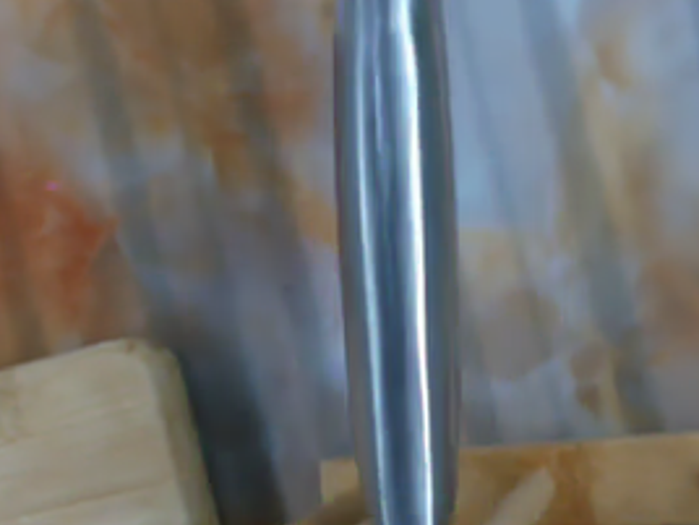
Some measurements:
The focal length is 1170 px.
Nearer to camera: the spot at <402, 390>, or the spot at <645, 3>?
Going with the spot at <402, 390>.
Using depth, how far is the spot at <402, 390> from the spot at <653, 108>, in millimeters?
roughly 158 mm
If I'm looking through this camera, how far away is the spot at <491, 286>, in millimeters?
About 301 mm from the camera.
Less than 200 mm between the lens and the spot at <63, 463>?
no
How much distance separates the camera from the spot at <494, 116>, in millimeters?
About 303 mm from the camera.
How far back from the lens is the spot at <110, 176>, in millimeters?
Roughly 333 mm.
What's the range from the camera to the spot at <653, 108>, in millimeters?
It's roughly 291 mm from the lens.
